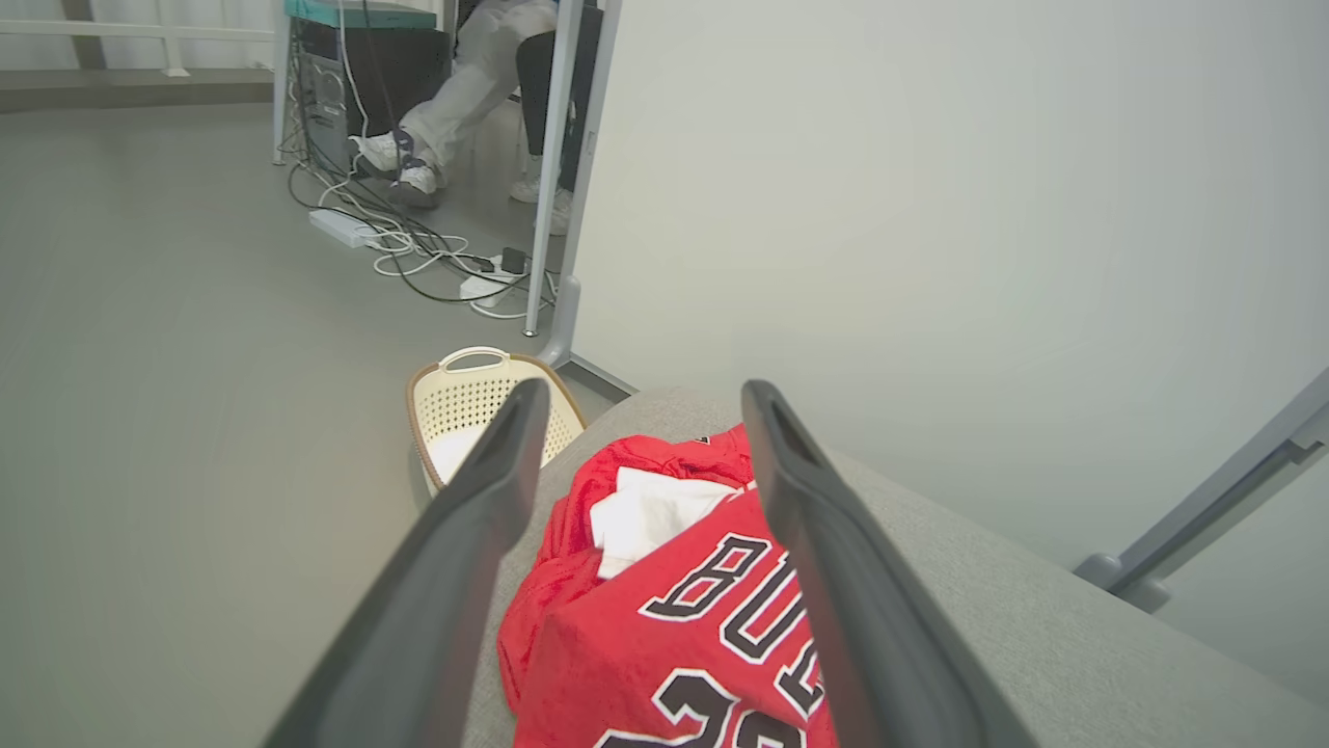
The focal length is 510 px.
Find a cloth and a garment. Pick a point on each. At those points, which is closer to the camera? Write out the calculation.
Cloth: pixel (657, 505), depth ~ 31.1 cm
Garment: pixel (486, 79), depth ~ 140.2 cm
Depths: 31.1 < 140.2
Closer: cloth
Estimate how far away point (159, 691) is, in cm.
51.4
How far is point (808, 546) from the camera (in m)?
0.073
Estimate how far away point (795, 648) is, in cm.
22.8
